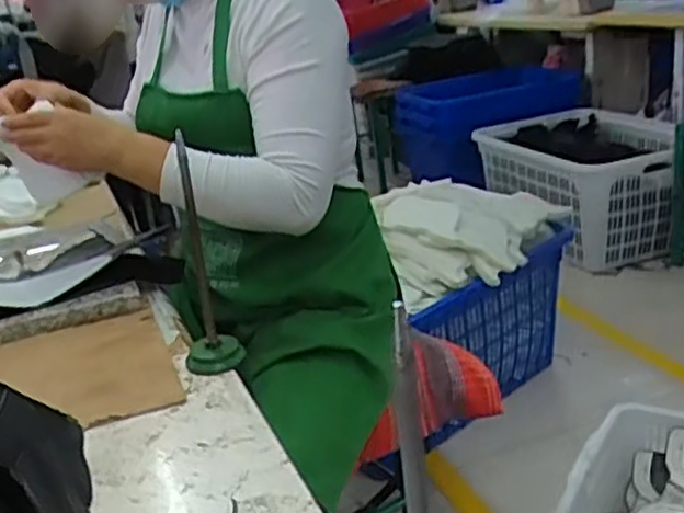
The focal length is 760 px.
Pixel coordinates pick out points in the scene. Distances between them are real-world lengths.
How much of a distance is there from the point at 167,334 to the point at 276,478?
30.5 centimetres

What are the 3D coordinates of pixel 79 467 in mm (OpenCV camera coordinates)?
(-208, 167, 592)

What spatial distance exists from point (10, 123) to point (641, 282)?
2.08m

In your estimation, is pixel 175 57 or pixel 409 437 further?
pixel 175 57

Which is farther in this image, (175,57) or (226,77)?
(175,57)

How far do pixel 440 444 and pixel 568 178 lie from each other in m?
1.10

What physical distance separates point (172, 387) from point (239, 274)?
0.34m

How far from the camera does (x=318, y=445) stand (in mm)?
1025

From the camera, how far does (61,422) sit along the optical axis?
0.61m

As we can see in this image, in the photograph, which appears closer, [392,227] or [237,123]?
[237,123]

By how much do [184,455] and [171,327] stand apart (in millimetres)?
251

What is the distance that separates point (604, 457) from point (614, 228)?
1.34m

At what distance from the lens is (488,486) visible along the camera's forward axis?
5.592ft

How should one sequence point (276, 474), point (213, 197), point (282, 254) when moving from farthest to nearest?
1. point (282, 254)
2. point (213, 197)
3. point (276, 474)

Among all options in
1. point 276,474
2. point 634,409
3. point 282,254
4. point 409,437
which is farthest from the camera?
point 634,409

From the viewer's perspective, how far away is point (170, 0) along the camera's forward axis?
3.341 ft

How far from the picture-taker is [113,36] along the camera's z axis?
251.0 centimetres

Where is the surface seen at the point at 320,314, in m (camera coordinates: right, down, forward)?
(-0.028, 0.076, 1.000)

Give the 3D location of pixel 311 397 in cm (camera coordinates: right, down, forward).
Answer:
(-4.0, 18.7, 100.7)

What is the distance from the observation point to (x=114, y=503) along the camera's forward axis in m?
0.58

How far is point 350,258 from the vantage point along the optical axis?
42.49 inches

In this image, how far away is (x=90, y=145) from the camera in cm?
87.6

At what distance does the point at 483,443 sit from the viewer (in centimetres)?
173.1
